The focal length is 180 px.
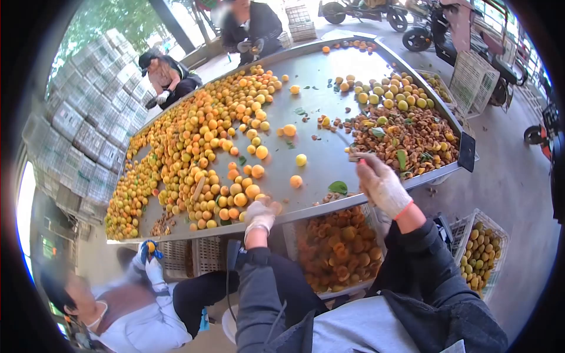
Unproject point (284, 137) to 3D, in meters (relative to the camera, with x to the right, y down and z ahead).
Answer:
(-0.026, -0.164, 0.718)

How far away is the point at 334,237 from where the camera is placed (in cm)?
68.3

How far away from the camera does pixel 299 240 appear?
73.3 centimetres

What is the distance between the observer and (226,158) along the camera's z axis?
766mm

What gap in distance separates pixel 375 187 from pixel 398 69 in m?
0.879

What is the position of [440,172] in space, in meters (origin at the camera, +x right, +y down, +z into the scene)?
(0.514, -0.020, 0.462)

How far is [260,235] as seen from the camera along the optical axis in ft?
1.324

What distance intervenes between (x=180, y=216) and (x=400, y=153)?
0.860 metres

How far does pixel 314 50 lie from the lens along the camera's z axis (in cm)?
103.9

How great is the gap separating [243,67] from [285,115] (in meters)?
0.628

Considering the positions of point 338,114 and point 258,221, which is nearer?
point 258,221

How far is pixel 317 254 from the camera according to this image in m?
0.666

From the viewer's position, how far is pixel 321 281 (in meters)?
0.620

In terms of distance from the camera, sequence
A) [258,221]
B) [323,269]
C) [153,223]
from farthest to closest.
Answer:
[153,223] → [323,269] → [258,221]

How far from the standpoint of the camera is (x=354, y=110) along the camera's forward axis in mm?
689

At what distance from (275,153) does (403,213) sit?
527 mm

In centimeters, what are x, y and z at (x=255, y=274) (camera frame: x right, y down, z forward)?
(-7.4, 20.4, 33.9)

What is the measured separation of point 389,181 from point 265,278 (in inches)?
12.50

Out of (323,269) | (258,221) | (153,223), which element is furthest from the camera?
(153,223)

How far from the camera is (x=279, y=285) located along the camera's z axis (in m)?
0.385

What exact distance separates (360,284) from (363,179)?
520mm

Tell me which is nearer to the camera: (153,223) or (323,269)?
(323,269)

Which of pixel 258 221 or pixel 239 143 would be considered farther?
pixel 239 143
